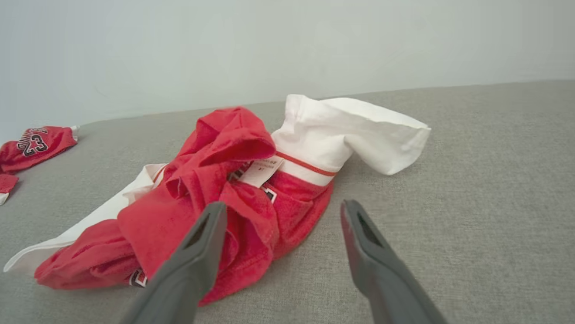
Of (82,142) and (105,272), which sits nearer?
(105,272)

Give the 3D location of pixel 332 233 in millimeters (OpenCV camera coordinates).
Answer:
(35, 55, 214)

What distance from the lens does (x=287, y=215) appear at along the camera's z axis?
0.20 meters

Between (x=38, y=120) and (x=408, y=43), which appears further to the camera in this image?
(x=38, y=120)

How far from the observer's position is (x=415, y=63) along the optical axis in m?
0.56

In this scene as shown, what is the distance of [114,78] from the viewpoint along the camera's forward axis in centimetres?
73.9

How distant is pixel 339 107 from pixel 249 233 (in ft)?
0.38

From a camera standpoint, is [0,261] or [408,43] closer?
[0,261]

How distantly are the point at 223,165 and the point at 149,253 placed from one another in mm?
76

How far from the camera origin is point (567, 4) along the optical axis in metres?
0.46

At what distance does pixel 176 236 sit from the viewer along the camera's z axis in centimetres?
18.8

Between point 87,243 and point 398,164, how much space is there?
0.25m

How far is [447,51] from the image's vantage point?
53.6 centimetres

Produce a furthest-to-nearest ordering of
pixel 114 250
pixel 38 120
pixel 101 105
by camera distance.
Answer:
pixel 38 120 → pixel 101 105 → pixel 114 250

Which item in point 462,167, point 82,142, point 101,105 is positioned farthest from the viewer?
point 101,105

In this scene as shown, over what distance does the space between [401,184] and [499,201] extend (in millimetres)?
73

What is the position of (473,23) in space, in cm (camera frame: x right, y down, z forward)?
(31.9, -23.6, 50.5)

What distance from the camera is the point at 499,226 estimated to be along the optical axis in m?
0.19

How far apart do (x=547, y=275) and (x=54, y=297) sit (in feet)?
1.20

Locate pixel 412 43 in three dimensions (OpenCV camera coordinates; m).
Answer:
(0.229, -0.215, 0.544)

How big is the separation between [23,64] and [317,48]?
787 mm

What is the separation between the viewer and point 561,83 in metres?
0.38

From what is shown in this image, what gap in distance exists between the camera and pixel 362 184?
0.25 m
